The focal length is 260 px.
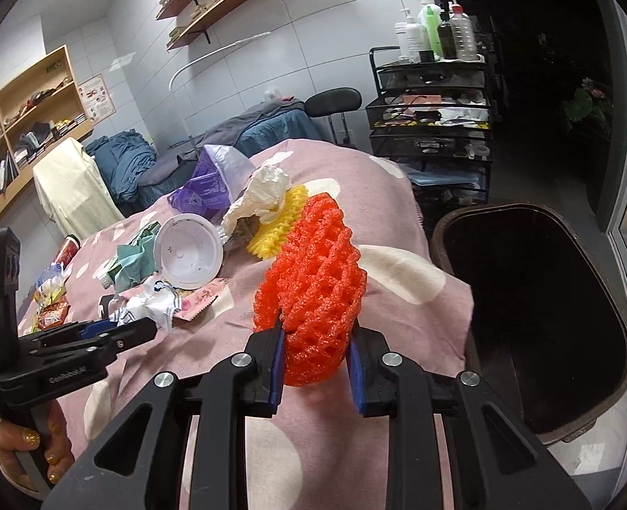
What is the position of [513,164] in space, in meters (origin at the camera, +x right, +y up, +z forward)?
(1.580, 0.705, 1.497)

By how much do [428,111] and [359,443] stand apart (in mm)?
638

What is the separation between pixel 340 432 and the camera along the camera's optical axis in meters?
0.111

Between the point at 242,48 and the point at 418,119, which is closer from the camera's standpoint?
the point at 418,119

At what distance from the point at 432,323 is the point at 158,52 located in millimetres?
2689

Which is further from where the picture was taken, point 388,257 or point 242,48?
point 242,48

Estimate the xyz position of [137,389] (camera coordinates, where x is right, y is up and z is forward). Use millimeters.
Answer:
(-145, -112, 155)

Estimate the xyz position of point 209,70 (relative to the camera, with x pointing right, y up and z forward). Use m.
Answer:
(-0.769, 1.336, 1.425)

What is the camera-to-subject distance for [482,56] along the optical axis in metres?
0.414

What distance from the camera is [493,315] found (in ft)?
1.342

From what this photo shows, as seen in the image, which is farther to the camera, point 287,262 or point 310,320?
point 287,262

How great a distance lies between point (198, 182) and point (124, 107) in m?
3.129

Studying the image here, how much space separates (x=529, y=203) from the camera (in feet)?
0.876

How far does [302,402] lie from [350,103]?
4.150ft

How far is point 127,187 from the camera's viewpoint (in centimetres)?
155.0

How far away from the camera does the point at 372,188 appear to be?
11.81 inches

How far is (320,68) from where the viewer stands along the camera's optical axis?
1118mm

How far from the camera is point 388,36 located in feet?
2.718

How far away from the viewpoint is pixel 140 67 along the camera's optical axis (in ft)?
5.477

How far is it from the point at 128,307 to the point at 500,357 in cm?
59.8

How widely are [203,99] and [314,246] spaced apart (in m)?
2.165

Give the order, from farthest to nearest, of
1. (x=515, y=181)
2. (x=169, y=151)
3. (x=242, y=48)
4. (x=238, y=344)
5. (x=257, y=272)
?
(x=169, y=151) > (x=515, y=181) > (x=242, y=48) > (x=257, y=272) > (x=238, y=344)

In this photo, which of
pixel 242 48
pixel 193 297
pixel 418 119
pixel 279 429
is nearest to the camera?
pixel 279 429
